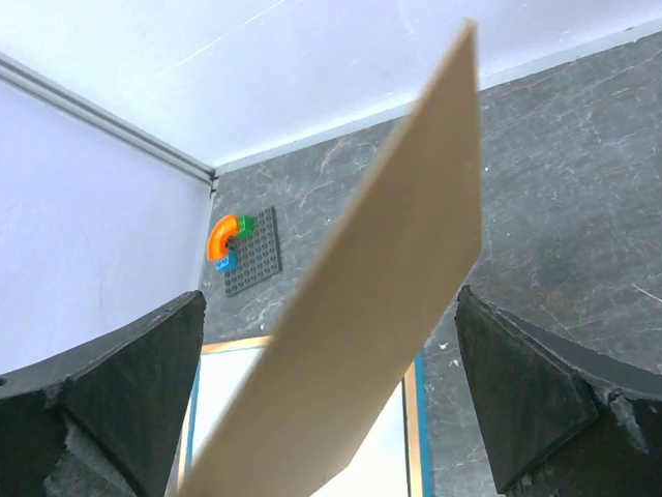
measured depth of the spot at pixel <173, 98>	0.760 m
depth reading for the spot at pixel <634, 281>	0.442 m
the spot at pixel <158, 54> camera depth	0.661 m
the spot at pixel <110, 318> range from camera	0.798 m
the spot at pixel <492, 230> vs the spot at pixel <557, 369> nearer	The spot at pixel <557, 369>
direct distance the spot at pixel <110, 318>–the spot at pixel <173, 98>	0.402 m
